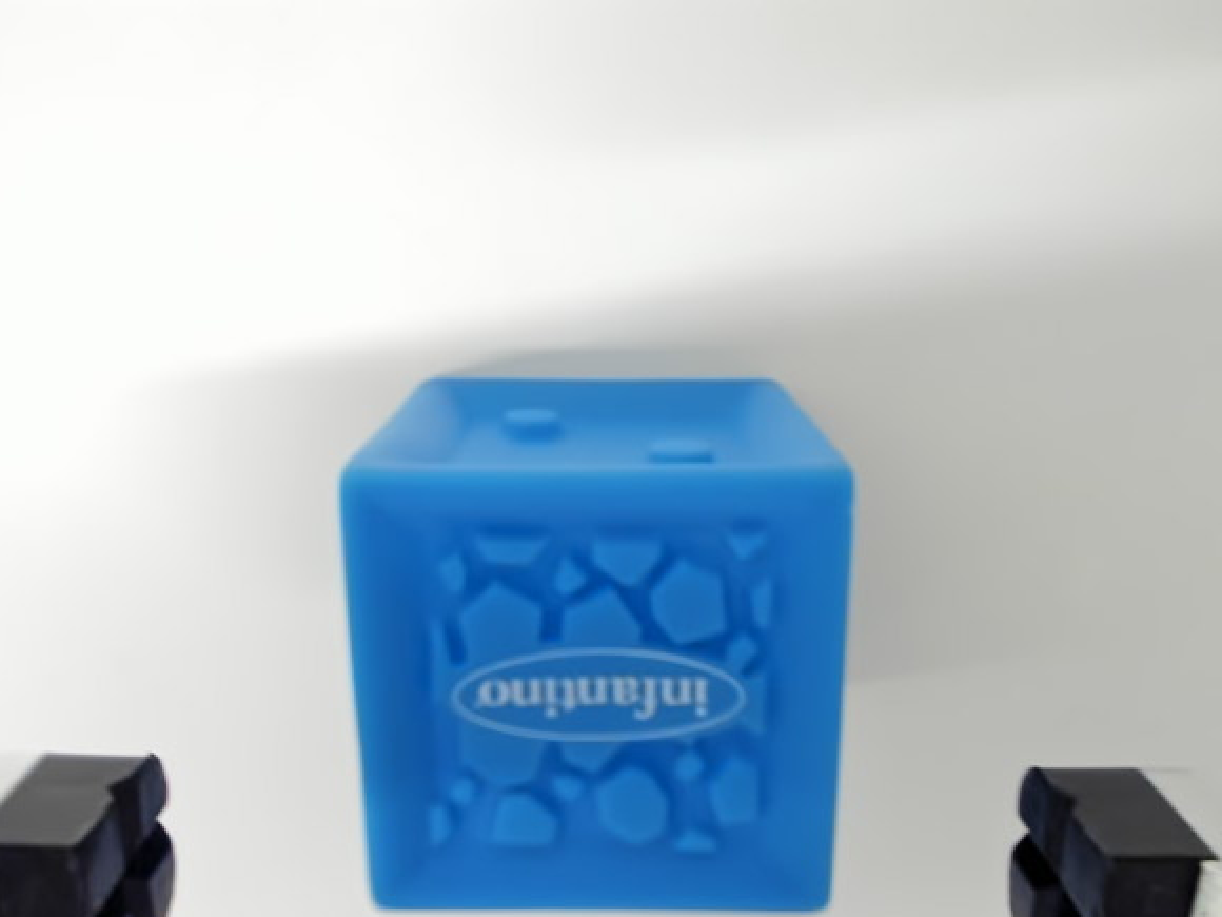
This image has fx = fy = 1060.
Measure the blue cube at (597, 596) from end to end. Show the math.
Physical span ~ 7.1 cm
Edge pixels: (597, 380), (597, 907)
Span in pixels = 907 - 380 = 527 px
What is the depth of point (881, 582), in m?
0.165
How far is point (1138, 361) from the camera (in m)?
0.155
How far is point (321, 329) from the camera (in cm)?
15.5
